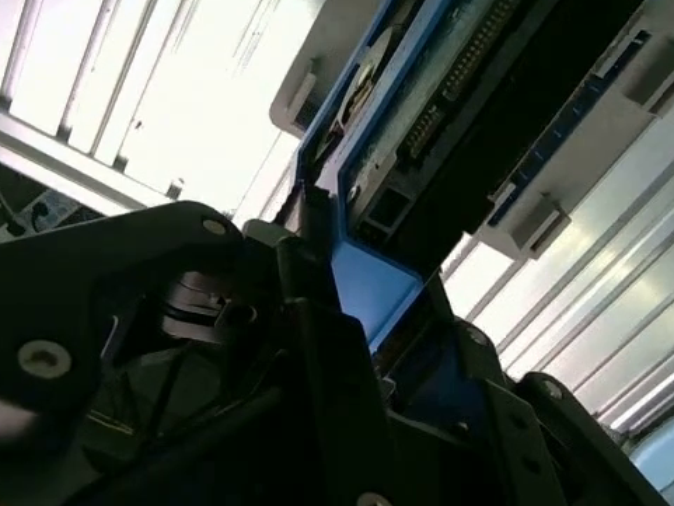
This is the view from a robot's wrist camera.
Prompt: Please report the distance between the lens and the surface at (201, 49). Use cm. Tell me briefly.
Response: Its depth is about 34.0 cm.

Prompt: Okay, how far behind the surface at (41, 442) does the surface at (111, 28) sit? Use cm. Tell me briefly.
Response: Around 27.4 cm, I think.

Prompt: What depth does the camera see the surface at (261, 304) at? Use cm. Tell me briefly.
Response: Depth: 10.8 cm.

